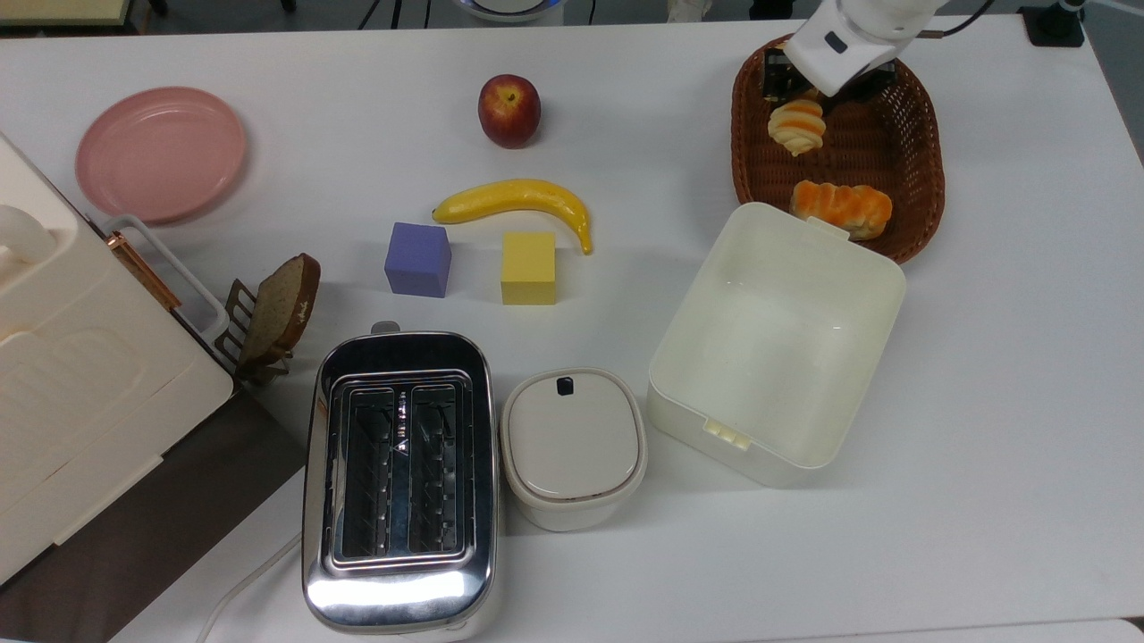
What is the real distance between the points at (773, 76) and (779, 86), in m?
0.041
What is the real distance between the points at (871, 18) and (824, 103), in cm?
23.9
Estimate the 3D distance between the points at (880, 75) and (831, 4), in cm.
15.8
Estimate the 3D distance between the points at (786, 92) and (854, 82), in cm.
9.3
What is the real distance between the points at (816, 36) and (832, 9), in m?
0.027
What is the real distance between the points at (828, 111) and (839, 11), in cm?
21.5
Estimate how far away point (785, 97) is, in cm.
87.8
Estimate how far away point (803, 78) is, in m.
0.835
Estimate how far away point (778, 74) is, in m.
0.831
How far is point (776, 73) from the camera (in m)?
0.828
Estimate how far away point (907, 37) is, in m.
0.698
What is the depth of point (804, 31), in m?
0.711
